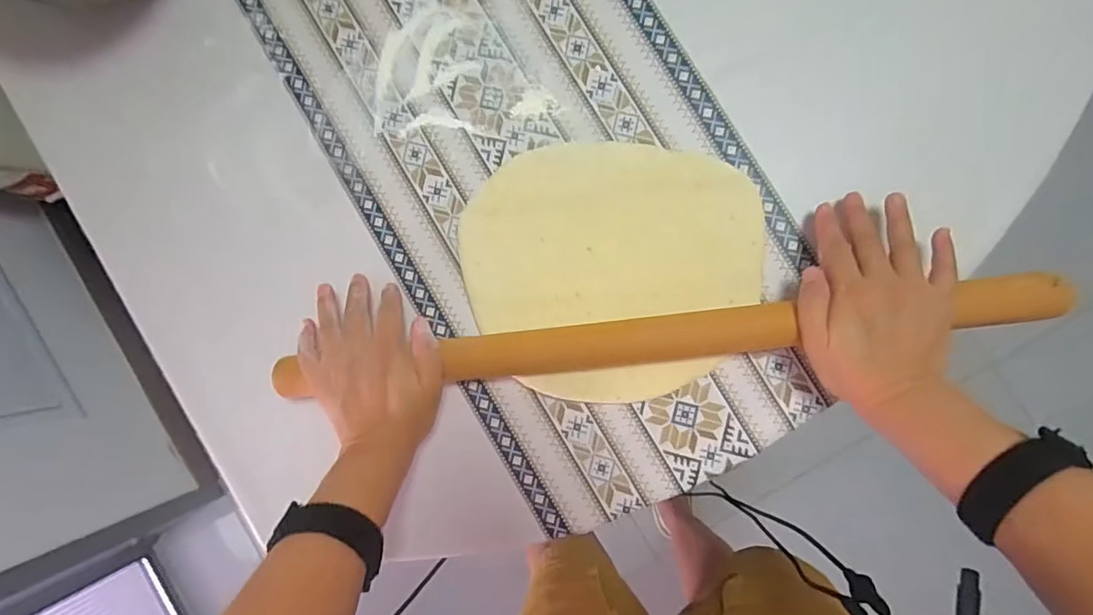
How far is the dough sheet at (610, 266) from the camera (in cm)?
42.4
